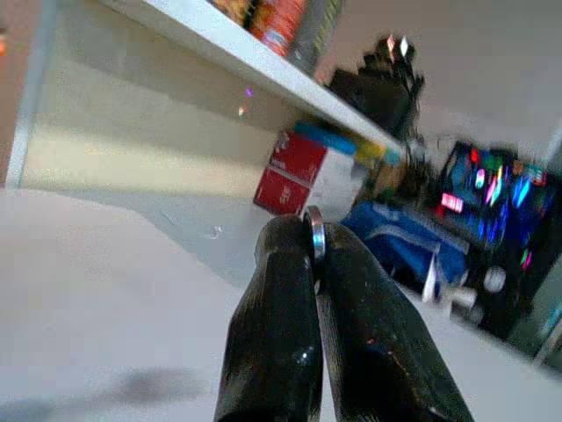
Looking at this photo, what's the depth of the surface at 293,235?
It's roughly 8.6cm from the lens.
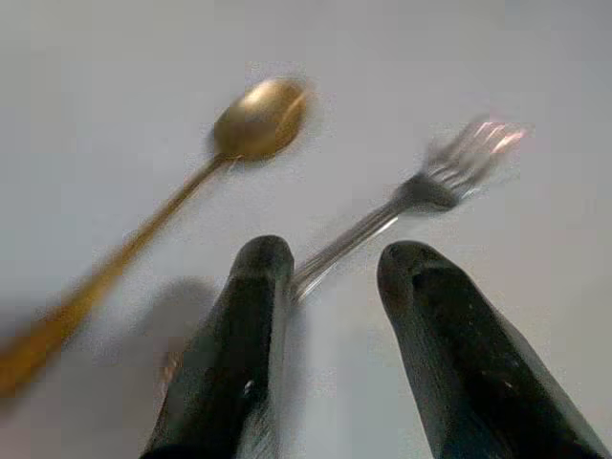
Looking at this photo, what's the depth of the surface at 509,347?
It's roughly 6.2cm from the lens.
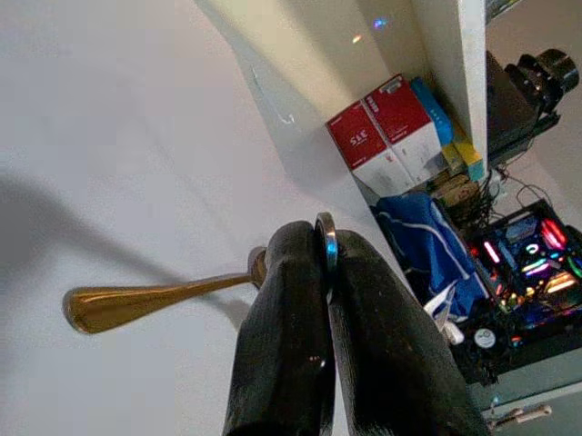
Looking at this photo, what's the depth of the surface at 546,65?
It's roughly 91.4cm from the lens.
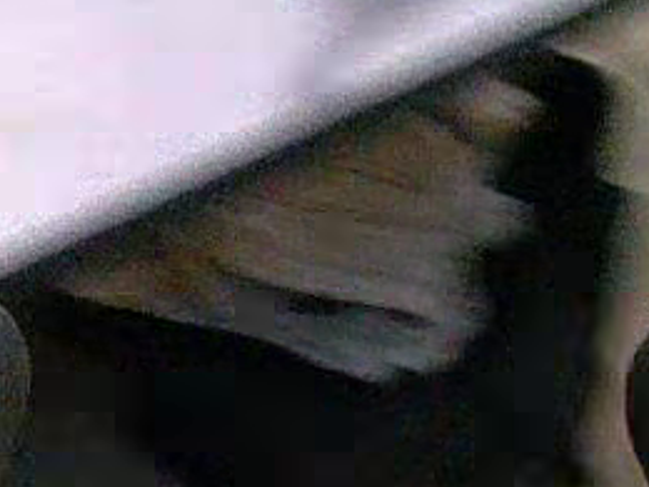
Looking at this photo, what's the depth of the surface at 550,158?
It's roughly 91.8cm from the lens.
